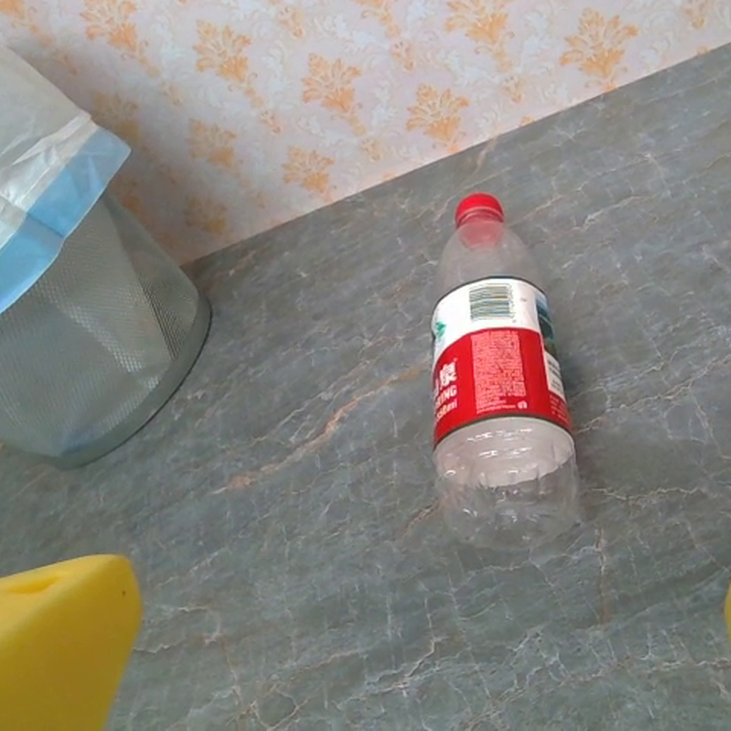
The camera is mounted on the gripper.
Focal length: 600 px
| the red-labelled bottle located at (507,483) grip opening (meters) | 0.061 |
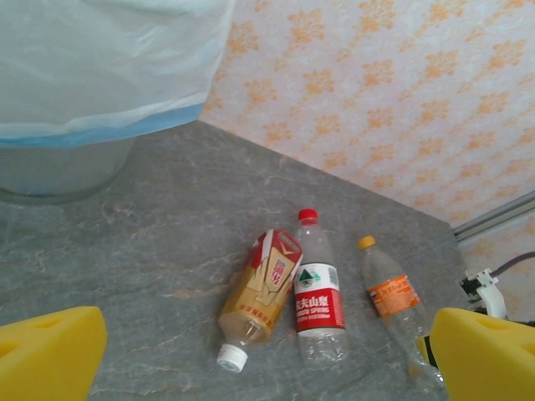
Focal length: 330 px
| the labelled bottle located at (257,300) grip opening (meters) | 0.064 |
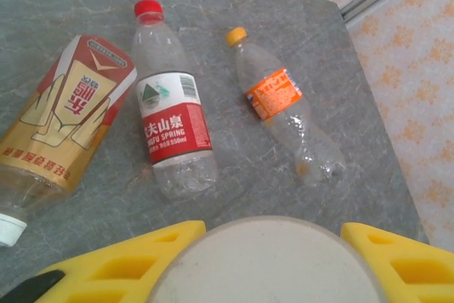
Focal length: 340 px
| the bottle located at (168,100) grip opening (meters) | 0.063 |
